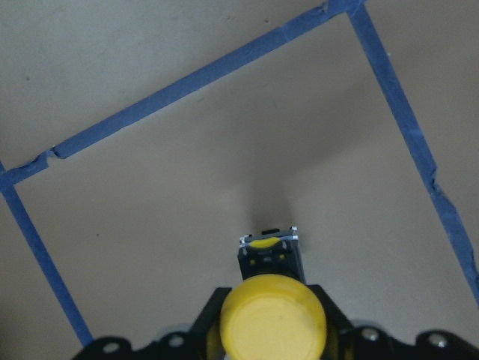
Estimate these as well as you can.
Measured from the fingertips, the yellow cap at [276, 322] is 1 inch away.
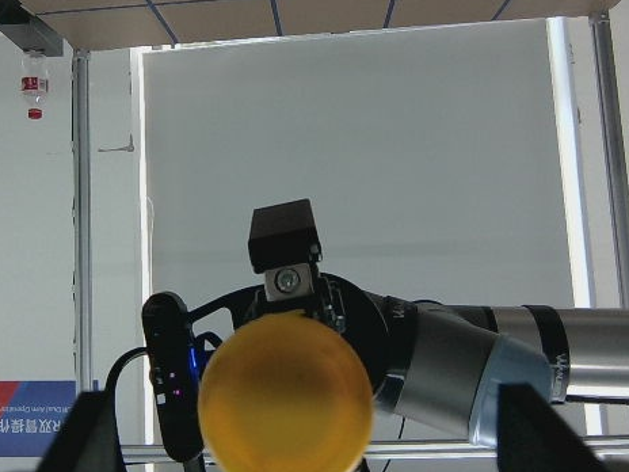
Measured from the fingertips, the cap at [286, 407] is 3 inches away.
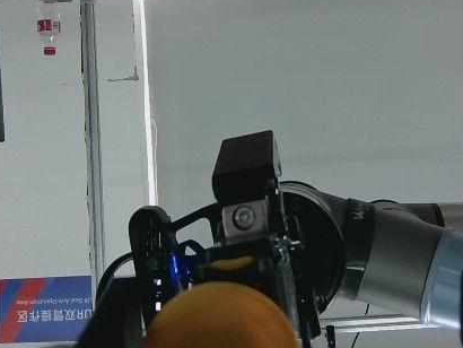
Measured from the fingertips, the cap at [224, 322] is 1 inch away.
